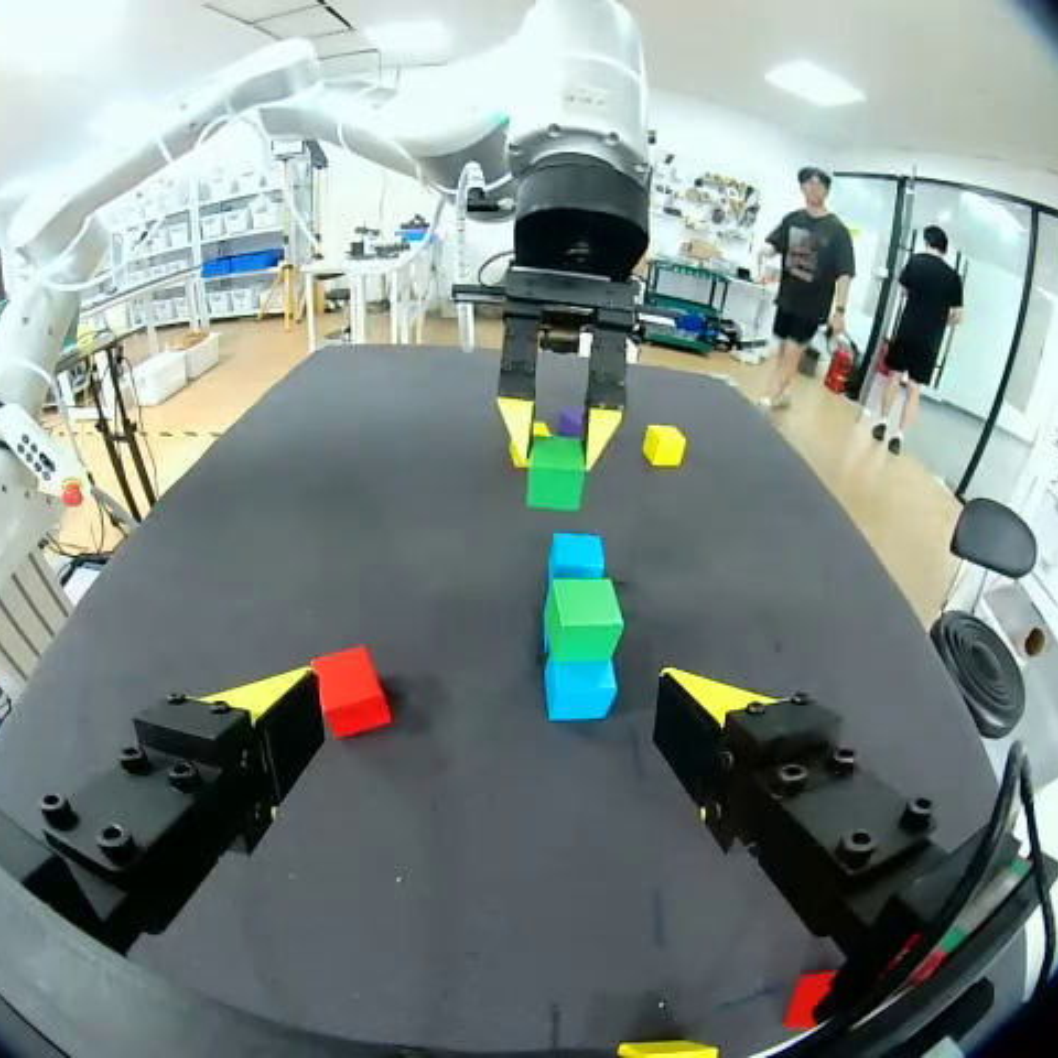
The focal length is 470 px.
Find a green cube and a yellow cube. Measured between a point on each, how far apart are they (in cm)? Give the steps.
Green cube: pixel (583, 616), depth ≈ 20.4 cm
Yellow cube: pixel (664, 446), depth ≈ 43.3 cm
Difference in the image plane ≈ 16.4 cm
Depth difference = 43.3 − 20.4 = 22.9 cm
Distance = √(difference in the image plane² + depth difference²) = √(16.4² + 22.9²) = 28.2 cm
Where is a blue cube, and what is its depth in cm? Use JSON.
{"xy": [583, 688], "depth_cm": 20.8}
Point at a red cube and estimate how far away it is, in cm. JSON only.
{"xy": [351, 693], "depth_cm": 19.2}
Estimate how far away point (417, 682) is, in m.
0.234
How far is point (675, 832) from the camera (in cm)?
17.0
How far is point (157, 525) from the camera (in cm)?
31.1
